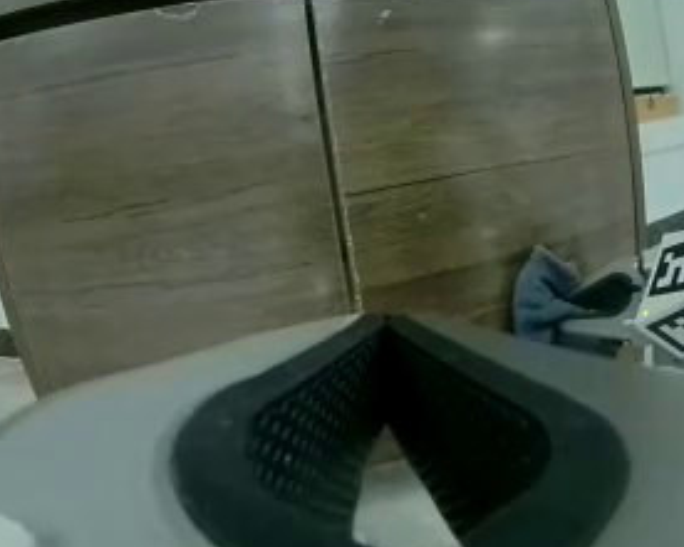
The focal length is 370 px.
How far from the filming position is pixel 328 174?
1.117ft

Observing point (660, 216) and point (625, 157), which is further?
point (660, 216)

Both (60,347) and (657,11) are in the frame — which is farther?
(657,11)

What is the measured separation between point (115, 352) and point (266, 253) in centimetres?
19.7

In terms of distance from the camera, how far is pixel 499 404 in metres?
0.076

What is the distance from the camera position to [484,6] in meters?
0.292

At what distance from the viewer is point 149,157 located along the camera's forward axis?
317 mm

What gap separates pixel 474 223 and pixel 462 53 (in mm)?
177

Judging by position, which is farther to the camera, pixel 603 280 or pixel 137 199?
pixel 603 280

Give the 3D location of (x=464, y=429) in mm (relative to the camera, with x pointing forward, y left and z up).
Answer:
(89, -28, -38)

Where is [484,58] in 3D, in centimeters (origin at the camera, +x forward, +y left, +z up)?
(31.1, -14.5, 20.9)

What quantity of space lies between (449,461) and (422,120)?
0.307 meters

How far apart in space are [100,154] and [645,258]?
0.529 metres

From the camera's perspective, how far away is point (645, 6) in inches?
35.21

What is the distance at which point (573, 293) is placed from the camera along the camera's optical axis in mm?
397

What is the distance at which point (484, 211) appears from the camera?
0.367 metres

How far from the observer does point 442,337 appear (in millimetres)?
104

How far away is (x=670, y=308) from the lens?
9.57 inches

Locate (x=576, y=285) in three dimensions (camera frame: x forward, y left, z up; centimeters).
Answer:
(40.2, -26.9, -2.9)

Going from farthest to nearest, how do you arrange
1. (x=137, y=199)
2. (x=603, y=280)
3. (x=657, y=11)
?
1. (x=657, y=11)
2. (x=603, y=280)
3. (x=137, y=199)

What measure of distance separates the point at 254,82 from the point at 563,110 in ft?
1.084

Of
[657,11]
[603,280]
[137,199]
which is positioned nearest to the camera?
[137,199]
